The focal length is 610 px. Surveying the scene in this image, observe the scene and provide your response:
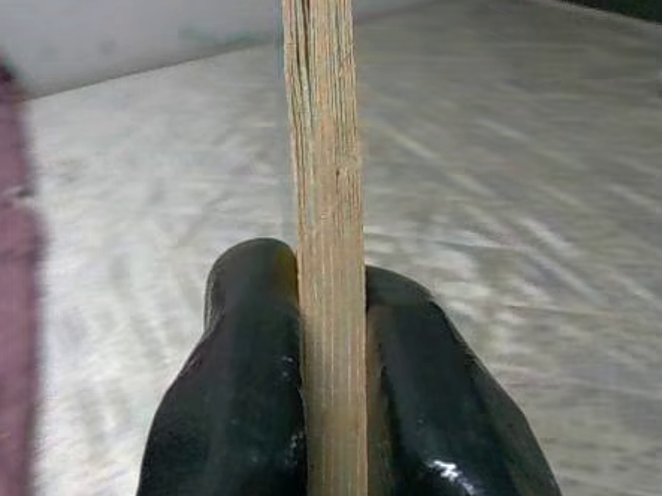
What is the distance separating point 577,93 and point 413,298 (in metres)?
1.104

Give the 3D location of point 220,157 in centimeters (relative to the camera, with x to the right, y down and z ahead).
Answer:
(-17.8, -14.4, 95.1)

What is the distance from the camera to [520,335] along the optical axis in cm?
60.5

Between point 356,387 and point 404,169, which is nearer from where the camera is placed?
point 356,387

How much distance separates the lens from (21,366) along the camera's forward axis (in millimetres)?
574

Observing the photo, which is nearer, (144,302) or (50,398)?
(50,398)

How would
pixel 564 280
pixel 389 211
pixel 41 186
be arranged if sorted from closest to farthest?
1. pixel 564 280
2. pixel 389 211
3. pixel 41 186

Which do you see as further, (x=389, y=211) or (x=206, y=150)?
(x=206, y=150)

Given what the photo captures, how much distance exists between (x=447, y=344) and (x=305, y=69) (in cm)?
3.9

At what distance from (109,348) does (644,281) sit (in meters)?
0.565

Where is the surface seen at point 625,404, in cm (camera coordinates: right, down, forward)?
(24.7, 13.2, 53.5)

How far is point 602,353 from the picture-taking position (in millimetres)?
583

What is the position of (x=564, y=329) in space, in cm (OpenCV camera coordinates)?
(22.5, 7.9, 61.0)

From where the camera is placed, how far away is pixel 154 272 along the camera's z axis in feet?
2.352

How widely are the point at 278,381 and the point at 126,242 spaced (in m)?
0.758

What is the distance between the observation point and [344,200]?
77 mm

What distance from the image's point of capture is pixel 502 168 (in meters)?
0.873

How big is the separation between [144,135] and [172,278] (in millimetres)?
433

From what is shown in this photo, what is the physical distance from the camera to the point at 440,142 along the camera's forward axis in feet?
3.106

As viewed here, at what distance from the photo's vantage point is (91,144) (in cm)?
102.5

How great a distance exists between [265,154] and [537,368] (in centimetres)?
54.4

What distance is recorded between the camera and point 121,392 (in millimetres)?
568

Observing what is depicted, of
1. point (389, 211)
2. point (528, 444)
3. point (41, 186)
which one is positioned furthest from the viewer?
point (41, 186)
